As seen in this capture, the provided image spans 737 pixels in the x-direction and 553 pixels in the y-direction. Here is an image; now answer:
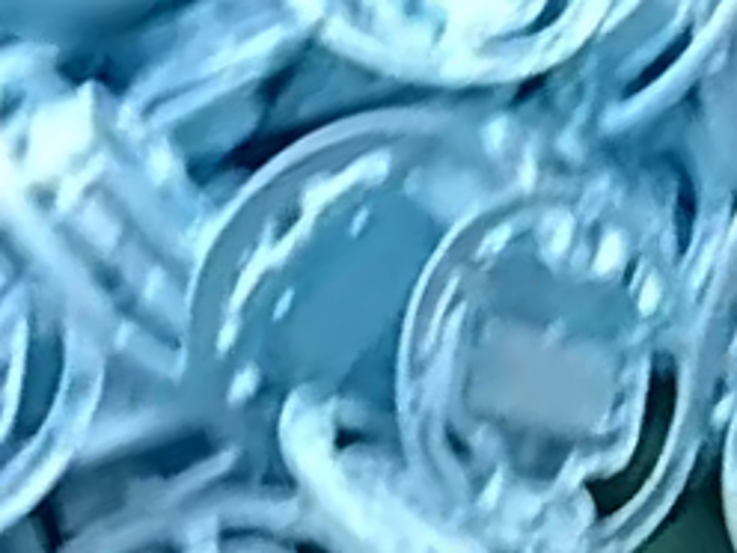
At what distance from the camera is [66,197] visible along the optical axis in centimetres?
44.8

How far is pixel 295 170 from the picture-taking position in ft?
1.486

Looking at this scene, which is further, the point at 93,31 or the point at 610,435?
the point at 93,31

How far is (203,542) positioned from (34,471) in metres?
0.051

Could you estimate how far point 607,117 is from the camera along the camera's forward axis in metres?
0.551

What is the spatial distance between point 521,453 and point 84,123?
5.87 inches

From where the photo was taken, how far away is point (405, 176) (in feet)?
1.530

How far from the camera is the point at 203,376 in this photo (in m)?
0.455

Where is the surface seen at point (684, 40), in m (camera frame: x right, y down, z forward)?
(0.099, -0.074, 0.536)

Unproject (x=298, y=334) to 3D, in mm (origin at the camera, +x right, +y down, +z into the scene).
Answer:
(-19, 16, 477)

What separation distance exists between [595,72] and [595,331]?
0.331 feet

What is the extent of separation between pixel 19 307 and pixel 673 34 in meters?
0.219

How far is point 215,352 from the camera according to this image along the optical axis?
17.86 inches

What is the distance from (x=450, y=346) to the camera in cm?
45.7

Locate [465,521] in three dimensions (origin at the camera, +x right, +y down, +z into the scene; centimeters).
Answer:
(2.5, 6.5, 45.3)

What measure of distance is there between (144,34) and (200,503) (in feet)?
0.540

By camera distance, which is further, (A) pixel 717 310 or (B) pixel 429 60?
(B) pixel 429 60

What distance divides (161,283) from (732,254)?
15.7 cm

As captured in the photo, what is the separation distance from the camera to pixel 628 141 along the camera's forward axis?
1.813 ft

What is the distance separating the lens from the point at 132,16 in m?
0.553
